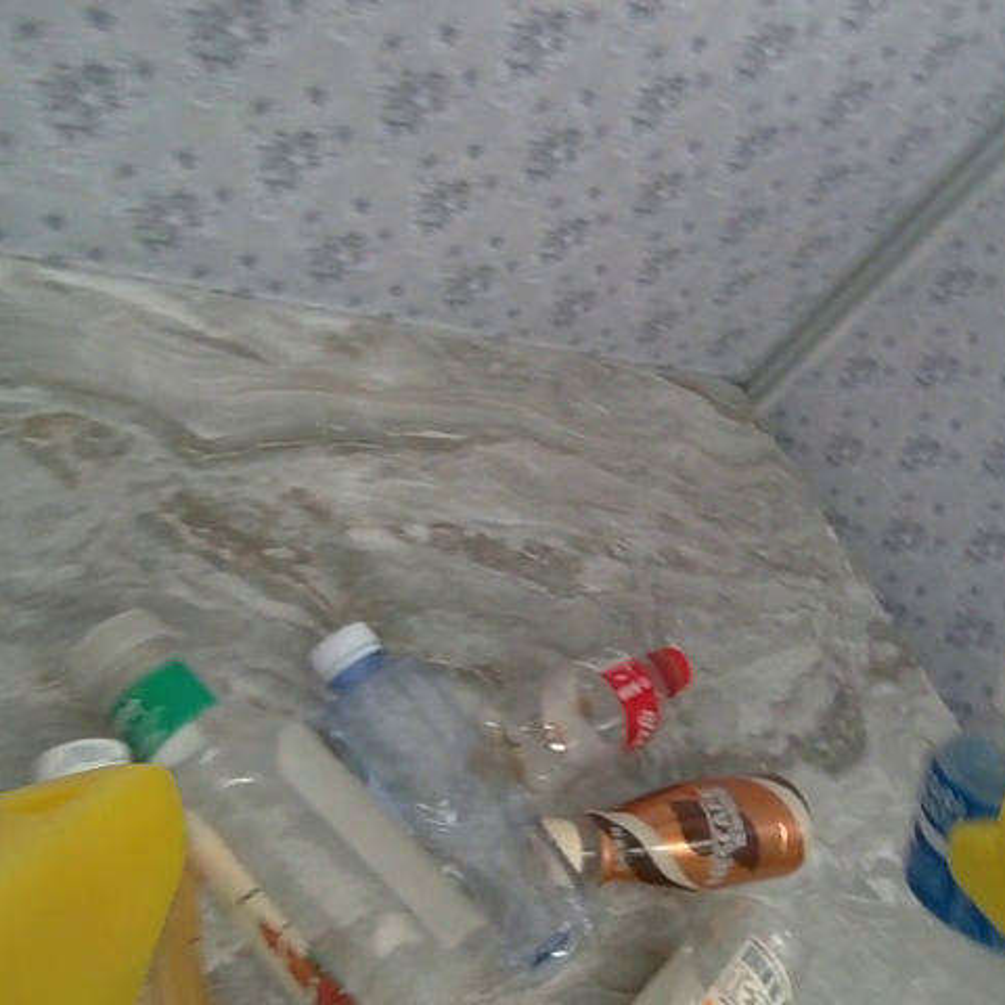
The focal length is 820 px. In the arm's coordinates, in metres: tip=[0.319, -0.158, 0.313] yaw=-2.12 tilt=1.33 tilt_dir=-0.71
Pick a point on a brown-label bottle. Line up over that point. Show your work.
Brown-label bottle: pixel (704, 832)
Where the gripper would land: below the picture
Offset right in the picture ≈ 0.228 m
Offset up in the picture ≈ 0.158 m
Picture right, in the arm's axes = (cos(yaw), sin(yaw)) = (cos(-2.12), sin(-2.12)) = (-0.522, -0.853)
Picture up, in the arm's axes = (-sin(yaw), cos(yaw)) = (0.853, -0.522)
Move = offset right * picture right + offset up * picture up = 0.228 * (-0.522, -0.853) + 0.158 * (0.853, -0.522) = (0.016, -0.277) m
New position = tip + move = (0.319, -0.158) + (0.016, -0.277) = (0.335, -0.435) m
Distance to move = sqrt(0.016^2 + (-0.277)^2) = 0.277 m
Lined up to begin with (within 0.02 m)? 0.277 >= 0.02, so no
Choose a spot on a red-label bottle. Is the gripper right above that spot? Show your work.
Red-label bottle: pixel (610, 702)
Where the gripper would land: below the picture
Offset right in the picture ≈ 0.166 m
Offset up in the picture ≈ 0.212 m
Picture right, in the arm's axes = (cos(yaw), sin(yaw)) = (cos(-2.12), sin(-2.12)) = (-0.522, -0.853)
Picture up, in the arm's axes = (-sin(yaw), cos(yaw)) = (0.853, -0.522)
Move = offset right * picture right + offset up * picture up = 0.166 * (-0.522, -0.853) + 0.212 * (0.853, -0.522) = (0.094, -0.252) m
New position = tip + move = (0.319, -0.158) + (0.094, -0.252) = (0.413, -0.410) m
Distance to move = sqrt(0.094^2 + (-0.252)^2) = 0.269 m
Lined up (within 0.02 m)? 0.269 >= 0.02, so no
